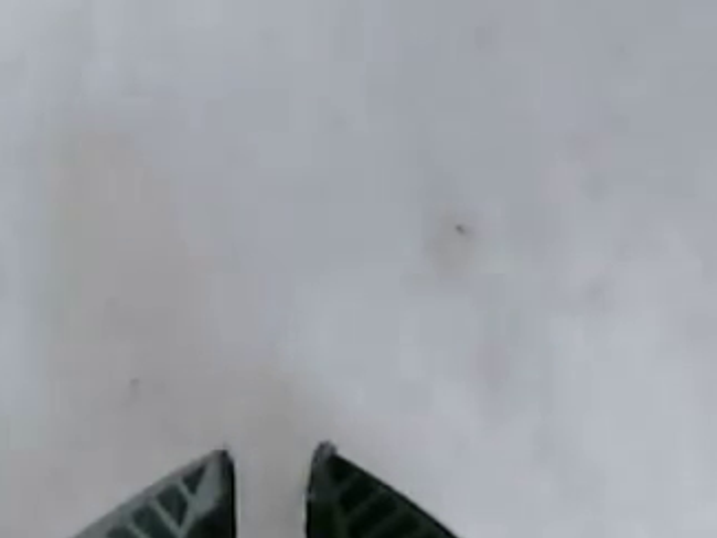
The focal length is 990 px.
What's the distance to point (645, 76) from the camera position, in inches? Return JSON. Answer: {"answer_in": 5}
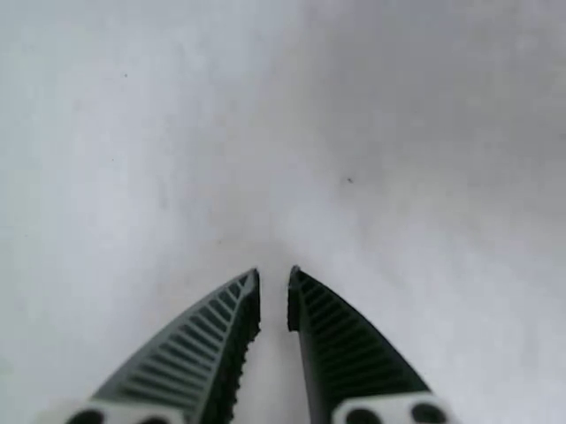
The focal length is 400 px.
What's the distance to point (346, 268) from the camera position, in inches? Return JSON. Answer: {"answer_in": 5}
